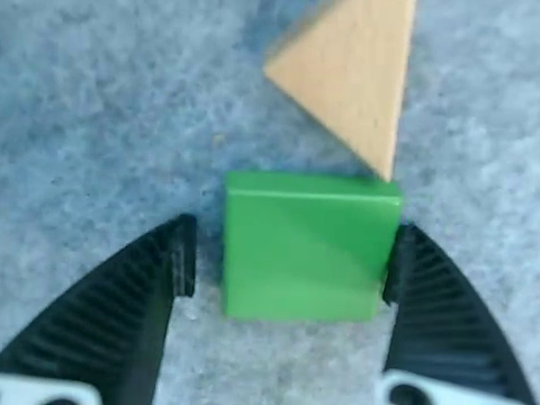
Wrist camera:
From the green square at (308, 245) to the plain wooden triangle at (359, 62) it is 4.2 cm.
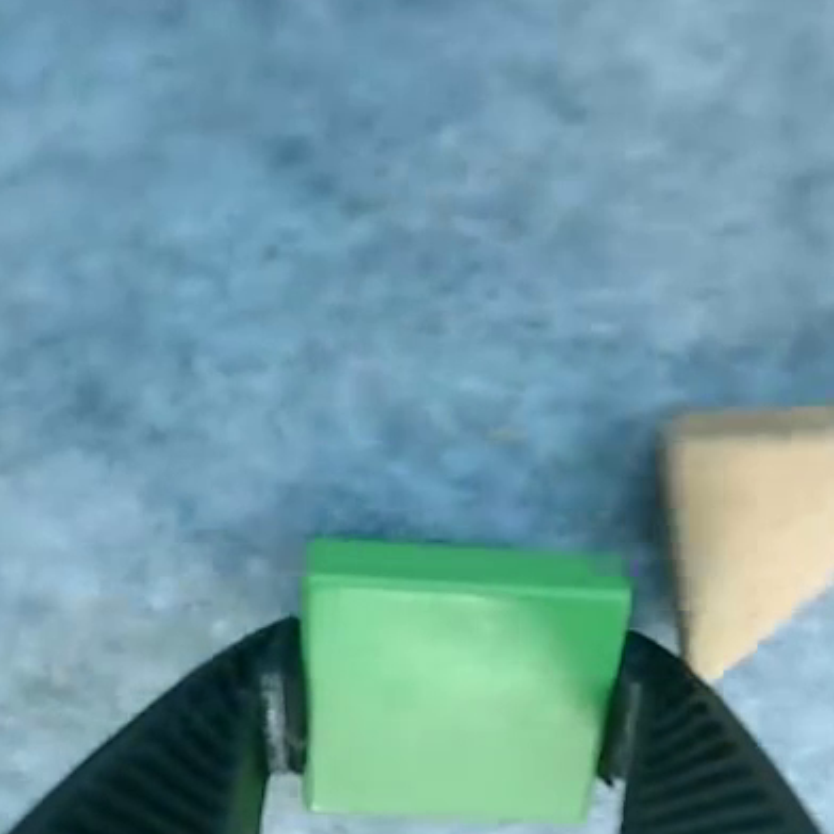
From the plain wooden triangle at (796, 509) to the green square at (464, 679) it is 4.2 cm.
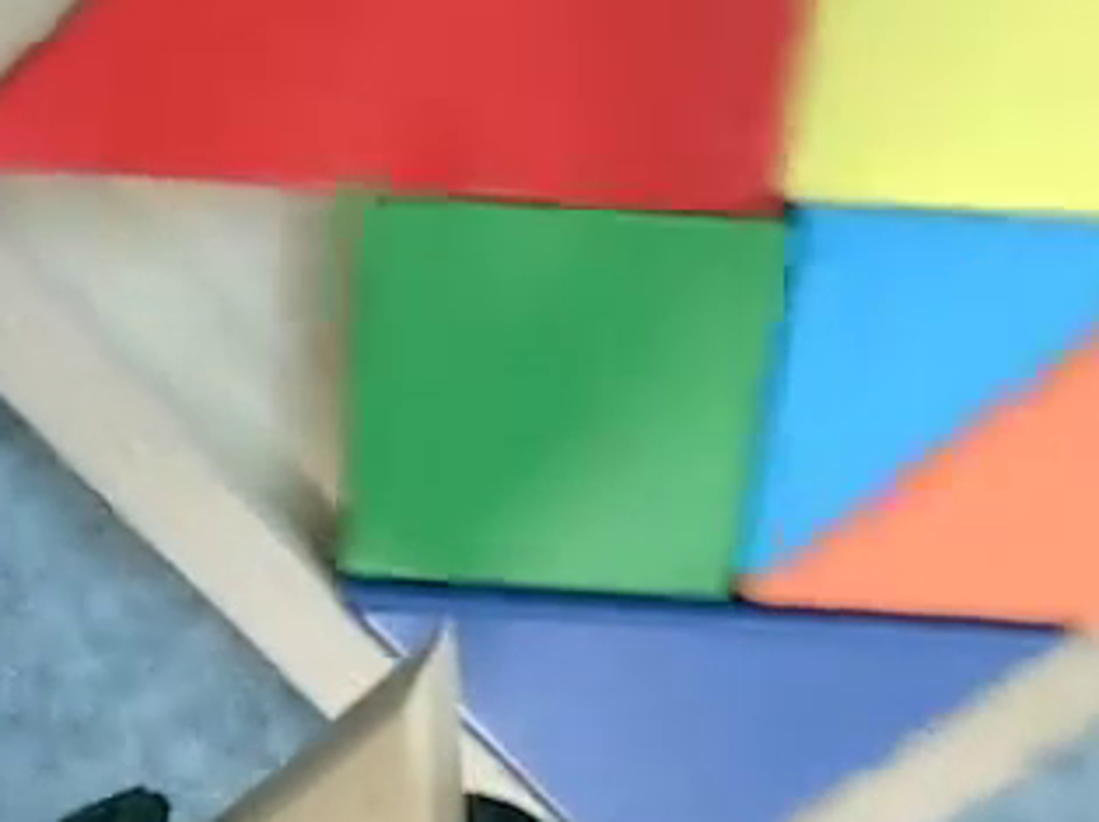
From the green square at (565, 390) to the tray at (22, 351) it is 4.7 cm.
